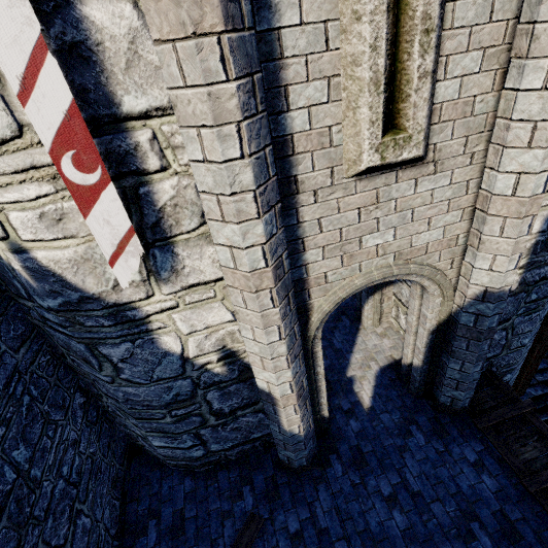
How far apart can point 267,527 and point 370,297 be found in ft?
14.9

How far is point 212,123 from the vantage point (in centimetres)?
223

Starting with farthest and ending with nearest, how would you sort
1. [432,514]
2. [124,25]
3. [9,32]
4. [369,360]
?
[369,360] → [432,514] → [124,25] → [9,32]

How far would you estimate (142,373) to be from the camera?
13.5 feet

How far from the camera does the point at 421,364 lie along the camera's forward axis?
546 centimetres

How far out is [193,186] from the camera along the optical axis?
3.03 meters

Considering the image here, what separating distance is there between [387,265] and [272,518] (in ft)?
13.6

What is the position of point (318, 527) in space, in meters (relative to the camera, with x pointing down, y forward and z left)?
(3.70, 4.74, -0.66)

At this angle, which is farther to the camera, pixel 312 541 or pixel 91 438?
pixel 91 438

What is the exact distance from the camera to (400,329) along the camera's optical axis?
7.36 metres

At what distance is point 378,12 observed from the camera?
2.45m

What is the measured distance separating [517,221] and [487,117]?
1135 millimetres

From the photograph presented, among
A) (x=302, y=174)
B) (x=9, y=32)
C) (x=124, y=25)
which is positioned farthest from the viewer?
(x=302, y=174)

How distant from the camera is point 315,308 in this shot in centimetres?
414

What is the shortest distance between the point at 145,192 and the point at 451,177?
317 cm

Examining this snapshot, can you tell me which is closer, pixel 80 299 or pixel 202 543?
pixel 80 299

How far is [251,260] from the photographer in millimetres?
2903

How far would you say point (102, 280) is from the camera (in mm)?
3320

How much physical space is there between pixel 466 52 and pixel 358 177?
138 cm

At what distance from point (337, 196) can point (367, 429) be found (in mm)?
4403

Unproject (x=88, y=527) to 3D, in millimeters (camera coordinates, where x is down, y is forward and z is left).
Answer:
(3369, 4447, 2455)

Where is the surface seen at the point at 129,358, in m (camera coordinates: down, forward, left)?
(1.00, 3.95, 1.69)

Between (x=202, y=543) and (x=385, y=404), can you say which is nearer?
(x=202, y=543)
